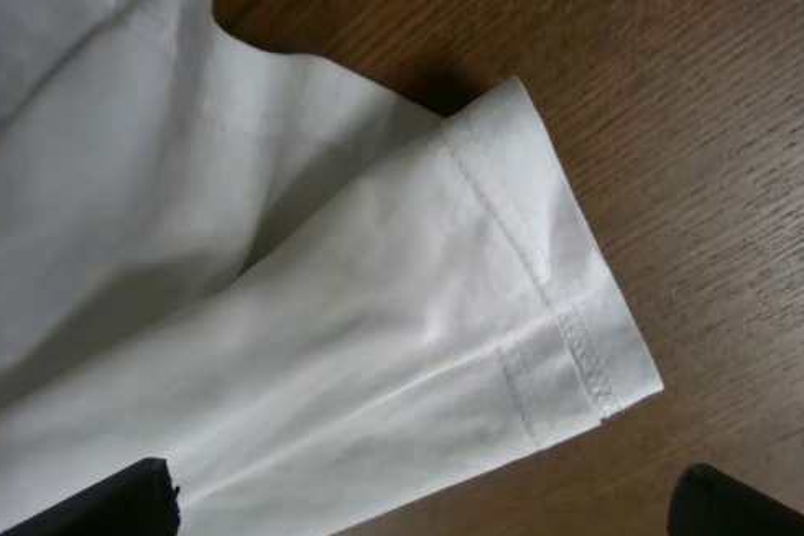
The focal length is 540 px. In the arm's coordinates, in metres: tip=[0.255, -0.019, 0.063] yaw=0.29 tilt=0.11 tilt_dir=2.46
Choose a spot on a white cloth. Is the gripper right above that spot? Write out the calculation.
White cloth: pixel (134, 150)
Going straight down, the gripper lands at: (438, 333)
Error right in the picture ≈ -0.088 m
Error up in the picture ≈ 0.052 m
Picture right, in the arm's axes = (cos(yaw), sin(yaw)) = (cos(0.29), sin(0.29)) = (0.958, 0.286)
Picture up, in the arm's axes = (-sin(yaw), cos(yaw)) = (-0.286, 0.958)
Move = error right * picture right + error up * picture up = -0.088 * (0.958, 0.286) + 0.052 * (-0.286, 0.958) = (-0.099, 0.025) m
Goal = tip + move = (0.255, -0.019) + (-0.099, 0.025) = (0.156, 0.006) m
Distance to move = sqrt((-0.099)^2 + 0.025^2) = 0.102 m
Lined up (within 0.02 m)? 0.102 >= 0.02, so no
